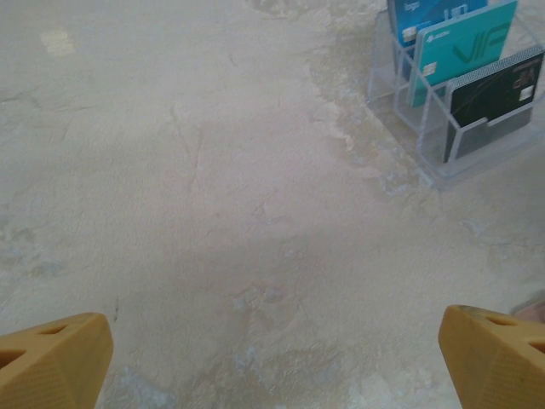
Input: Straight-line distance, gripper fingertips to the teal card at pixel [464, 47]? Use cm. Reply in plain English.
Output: The gap between the jaw tips and the teal card at pixel [464, 47] is about 24.3 centimetres.
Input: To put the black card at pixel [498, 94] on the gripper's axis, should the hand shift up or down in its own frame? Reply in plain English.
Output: In the gripper's own frame, pointing straight at the black card at pixel [498, 94] requires the gripper to move up.
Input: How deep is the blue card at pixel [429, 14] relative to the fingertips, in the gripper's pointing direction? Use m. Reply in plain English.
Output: Looking down the gripper's axis, the fingertips are behind the blue card at pixel [429, 14] by 0.197 metres.
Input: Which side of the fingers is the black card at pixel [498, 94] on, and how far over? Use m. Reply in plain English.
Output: Relative to the jaws, the side-to-side position of the black card at pixel [498, 94] is 0.157 metres right.
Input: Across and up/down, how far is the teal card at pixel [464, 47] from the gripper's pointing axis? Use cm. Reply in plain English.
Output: To center the teal card at pixel [464, 47] on the tool axis, the gripper moves 13.6 centimetres right and 6.9 centimetres up.
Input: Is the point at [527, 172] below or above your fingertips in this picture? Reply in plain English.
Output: The point at [527, 172] appears above the fingertips in the picture.
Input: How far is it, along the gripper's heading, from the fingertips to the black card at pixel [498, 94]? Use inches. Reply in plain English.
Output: Ignoring sideways offset, the black card at pixel [498, 94] is ahead of the fingertips along the gripper's axis by 6.7 inches.
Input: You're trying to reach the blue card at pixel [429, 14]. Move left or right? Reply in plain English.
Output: Compared with the jaws, the blue card at pixel [429, 14] is off to the right.
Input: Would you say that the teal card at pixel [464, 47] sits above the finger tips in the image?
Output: Yes.
